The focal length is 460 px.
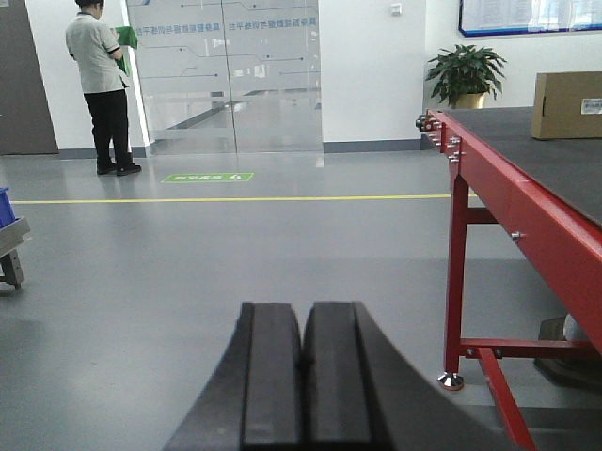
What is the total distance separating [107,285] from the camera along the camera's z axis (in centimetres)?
214.8

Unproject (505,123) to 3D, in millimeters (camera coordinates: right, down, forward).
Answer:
(608, -258, 1398)

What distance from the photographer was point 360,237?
250.4cm

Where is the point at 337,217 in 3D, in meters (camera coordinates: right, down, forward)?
(0.214, 0.046, 2.797)

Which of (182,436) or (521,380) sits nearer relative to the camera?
(182,436)

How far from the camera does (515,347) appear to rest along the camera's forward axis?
1.344m

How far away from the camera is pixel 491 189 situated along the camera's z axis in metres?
0.967

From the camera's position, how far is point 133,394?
1456 mm

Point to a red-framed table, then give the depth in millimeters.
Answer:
(490, 175), 962 millimeters

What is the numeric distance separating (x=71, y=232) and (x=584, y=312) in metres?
2.846

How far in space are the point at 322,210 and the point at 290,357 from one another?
9.277 feet

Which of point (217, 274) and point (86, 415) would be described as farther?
point (217, 274)

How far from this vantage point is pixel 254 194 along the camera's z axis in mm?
3339

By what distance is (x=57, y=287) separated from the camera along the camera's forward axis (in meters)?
2.156

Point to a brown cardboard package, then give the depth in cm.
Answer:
(568, 103), 110.8 cm

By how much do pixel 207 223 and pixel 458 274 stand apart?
71.66 inches

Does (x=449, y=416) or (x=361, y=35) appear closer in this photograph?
(x=449, y=416)

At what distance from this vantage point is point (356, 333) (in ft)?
0.333

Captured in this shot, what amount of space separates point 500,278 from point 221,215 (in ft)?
5.512
